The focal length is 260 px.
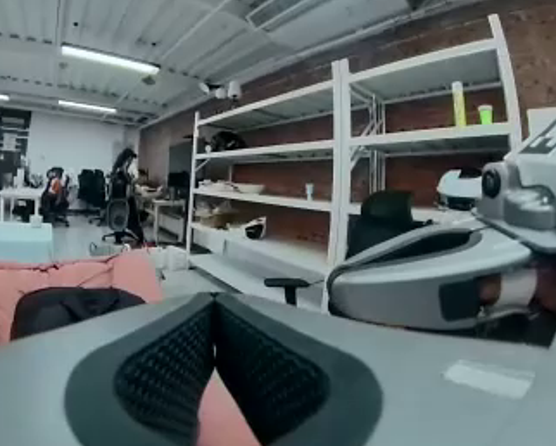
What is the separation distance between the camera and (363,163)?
2283mm

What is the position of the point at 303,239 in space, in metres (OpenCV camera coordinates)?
(0.261, 0.172, 2.806)

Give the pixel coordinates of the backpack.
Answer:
[66,310]

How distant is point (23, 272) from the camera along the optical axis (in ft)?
1.737

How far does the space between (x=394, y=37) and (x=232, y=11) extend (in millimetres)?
1540

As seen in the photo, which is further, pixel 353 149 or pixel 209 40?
pixel 209 40

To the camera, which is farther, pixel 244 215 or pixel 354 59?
pixel 244 215

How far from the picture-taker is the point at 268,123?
2982 mm

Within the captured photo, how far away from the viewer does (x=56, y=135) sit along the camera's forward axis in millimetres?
3952

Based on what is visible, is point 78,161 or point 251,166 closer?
point 251,166

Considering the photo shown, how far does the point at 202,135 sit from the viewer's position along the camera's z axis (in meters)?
3.237

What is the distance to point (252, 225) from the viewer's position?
250.8 centimetres

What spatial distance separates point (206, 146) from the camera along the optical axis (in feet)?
9.950

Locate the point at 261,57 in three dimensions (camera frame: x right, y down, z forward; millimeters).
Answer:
(-132, -2175, 3030)

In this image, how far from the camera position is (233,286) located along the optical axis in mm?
2685

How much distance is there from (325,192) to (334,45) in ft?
4.922

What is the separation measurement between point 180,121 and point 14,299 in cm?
501.9

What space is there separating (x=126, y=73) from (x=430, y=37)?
430.9 cm
